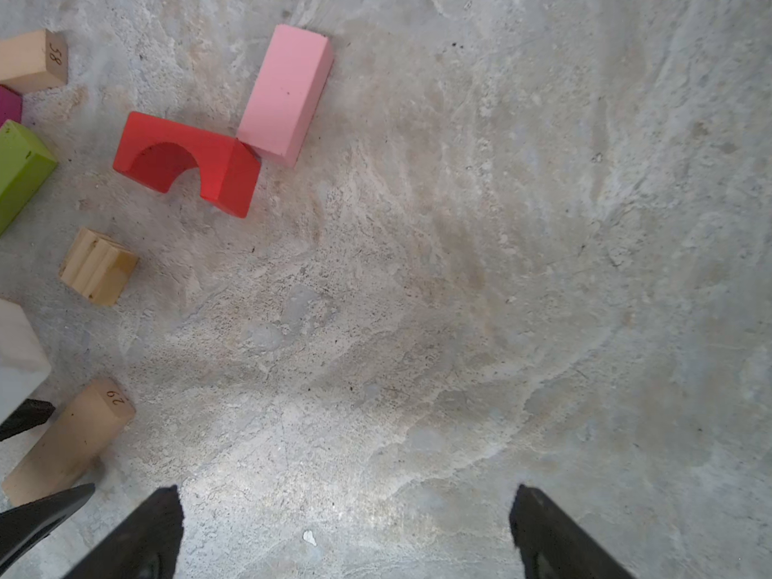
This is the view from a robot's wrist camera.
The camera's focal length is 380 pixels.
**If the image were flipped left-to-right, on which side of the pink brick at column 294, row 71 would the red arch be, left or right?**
Right

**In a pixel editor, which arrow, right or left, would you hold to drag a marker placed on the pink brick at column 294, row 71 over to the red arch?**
Left

